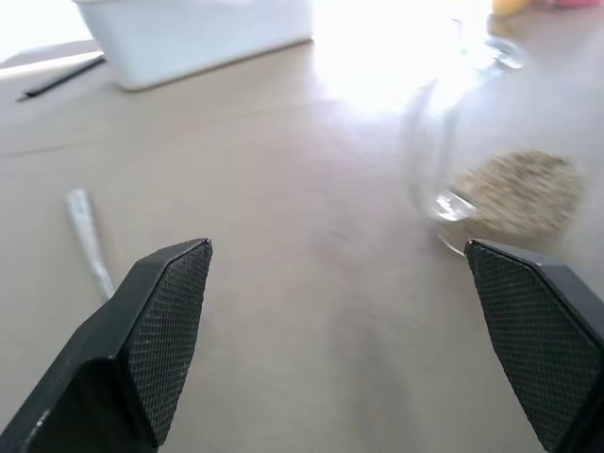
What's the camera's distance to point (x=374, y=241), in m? 0.167 m
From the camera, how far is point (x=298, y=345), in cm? 13.2 cm
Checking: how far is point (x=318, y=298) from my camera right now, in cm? 14.7 cm
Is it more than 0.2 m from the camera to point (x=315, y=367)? no
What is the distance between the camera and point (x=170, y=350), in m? 0.070 m
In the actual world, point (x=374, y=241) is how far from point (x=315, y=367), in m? 0.065 m
